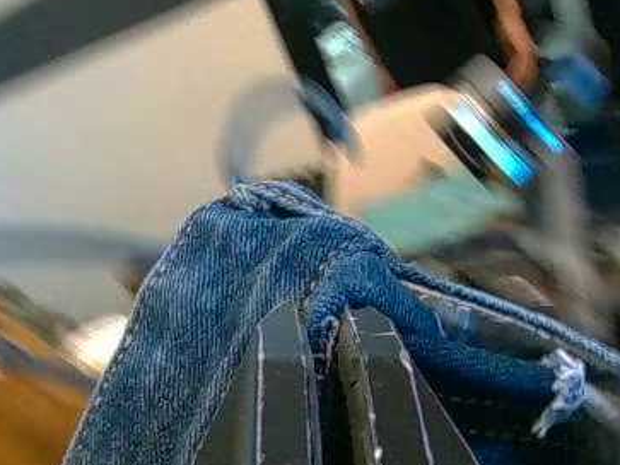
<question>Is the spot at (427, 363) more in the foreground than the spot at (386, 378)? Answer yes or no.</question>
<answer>No</answer>
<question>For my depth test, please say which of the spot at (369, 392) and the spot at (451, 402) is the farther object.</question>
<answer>The spot at (451, 402) is further.</answer>
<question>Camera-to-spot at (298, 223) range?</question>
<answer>0.122 m, roughly.</answer>
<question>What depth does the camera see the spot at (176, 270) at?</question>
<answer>0.127 m or so.</answer>
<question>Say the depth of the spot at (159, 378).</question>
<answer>Approximately 0.120 m.</answer>
